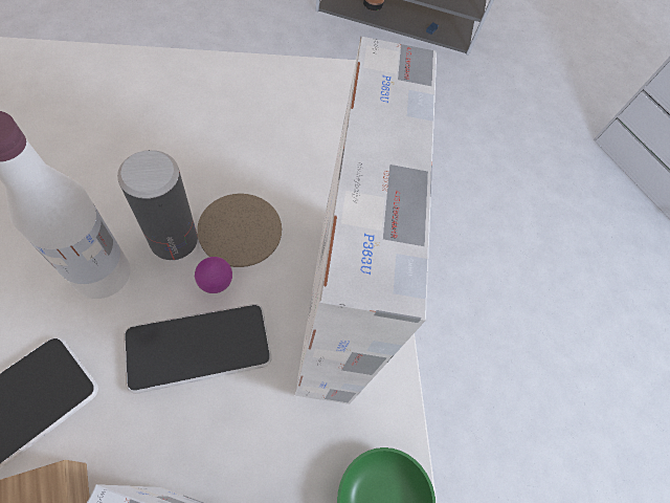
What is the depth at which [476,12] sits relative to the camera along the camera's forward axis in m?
1.84

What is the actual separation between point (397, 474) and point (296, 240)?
27.3cm

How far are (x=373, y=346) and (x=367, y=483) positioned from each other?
219mm

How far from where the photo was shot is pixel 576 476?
4.098 ft

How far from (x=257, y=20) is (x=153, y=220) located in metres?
1.72

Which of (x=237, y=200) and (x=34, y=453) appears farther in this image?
(x=237, y=200)

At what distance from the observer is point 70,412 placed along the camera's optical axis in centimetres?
43.9

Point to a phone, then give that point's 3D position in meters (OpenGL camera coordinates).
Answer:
[195,348], at (-0.143, -0.099, -0.479)

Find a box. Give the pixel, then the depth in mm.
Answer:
(374, 224), 267 mm

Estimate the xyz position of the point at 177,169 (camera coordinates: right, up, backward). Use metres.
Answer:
(-0.144, 0.075, -0.428)

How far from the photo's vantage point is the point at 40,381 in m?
0.45

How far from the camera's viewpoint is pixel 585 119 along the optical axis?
1.88m

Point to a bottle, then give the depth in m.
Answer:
(59, 218), 0.372 m

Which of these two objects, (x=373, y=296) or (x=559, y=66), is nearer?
(x=373, y=296)

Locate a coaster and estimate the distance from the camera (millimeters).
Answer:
(240, 230), 551 millimeters

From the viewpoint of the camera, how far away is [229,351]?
481 mm

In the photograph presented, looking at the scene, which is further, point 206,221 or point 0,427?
point 206,221

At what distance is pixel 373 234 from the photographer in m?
0.26

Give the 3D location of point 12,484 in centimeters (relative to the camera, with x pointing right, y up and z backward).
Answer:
(-25.5, -18.4, -37.0)

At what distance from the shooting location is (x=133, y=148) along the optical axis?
1.934ft

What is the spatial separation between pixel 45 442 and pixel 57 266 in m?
0.16
